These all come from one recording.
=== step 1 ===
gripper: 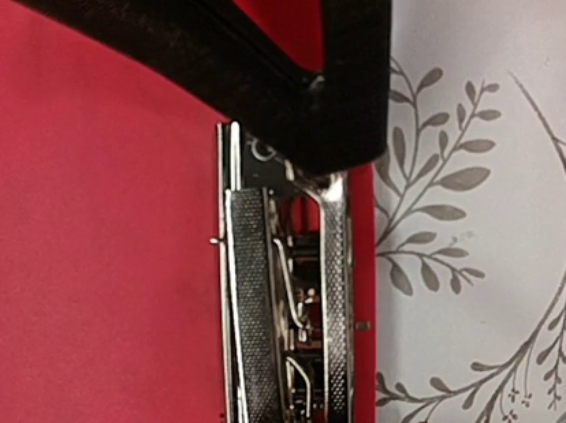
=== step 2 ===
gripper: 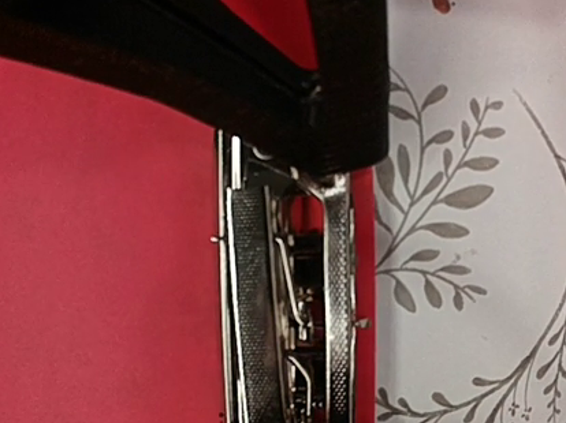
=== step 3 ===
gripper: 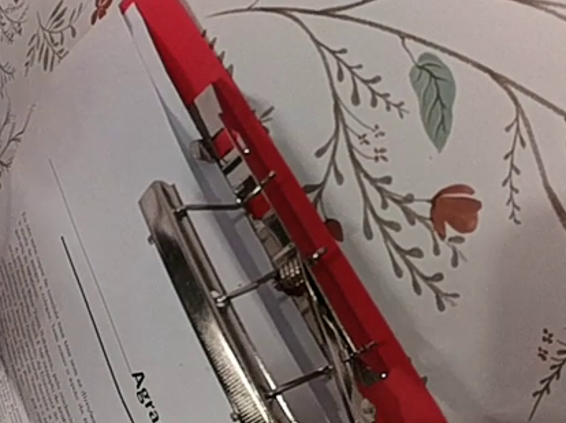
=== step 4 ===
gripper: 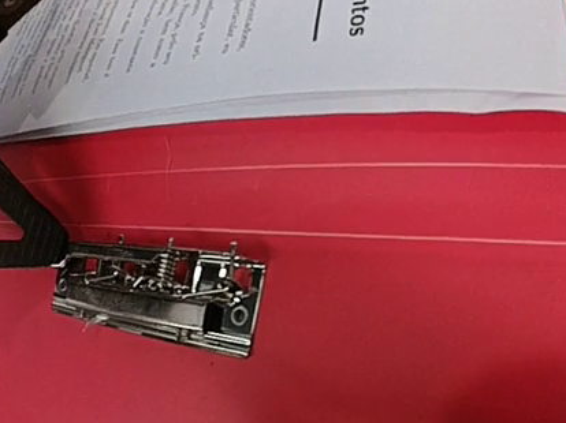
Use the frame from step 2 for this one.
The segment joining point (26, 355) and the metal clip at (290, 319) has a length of 6.8 centimeters.
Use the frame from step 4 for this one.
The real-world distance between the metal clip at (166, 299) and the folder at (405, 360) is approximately 7.6 centimeters.
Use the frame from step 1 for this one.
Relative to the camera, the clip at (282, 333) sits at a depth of 9.1 centimeters.
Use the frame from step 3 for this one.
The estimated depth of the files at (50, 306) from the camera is 18.3 centimeters.
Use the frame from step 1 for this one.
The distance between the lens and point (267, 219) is 9.2 centimeters.
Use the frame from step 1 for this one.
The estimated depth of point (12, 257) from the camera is 10.3 centimeters.
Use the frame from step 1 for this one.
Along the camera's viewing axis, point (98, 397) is 10.0 centimeters out.
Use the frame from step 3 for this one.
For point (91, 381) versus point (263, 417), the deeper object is point (91, 381).
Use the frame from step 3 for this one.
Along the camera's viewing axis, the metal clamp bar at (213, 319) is 9.8 centimeters out.
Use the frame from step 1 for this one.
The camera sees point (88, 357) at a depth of 10.0 centimeters.
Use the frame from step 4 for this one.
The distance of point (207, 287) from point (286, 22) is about 9.6 centimeters.
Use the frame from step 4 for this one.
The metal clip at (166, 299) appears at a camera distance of 14.4 centimeters.
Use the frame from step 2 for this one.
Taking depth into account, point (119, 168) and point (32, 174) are 2.5 centimeters apart.
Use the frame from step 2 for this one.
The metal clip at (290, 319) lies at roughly 9.2 centimeters from the camera.
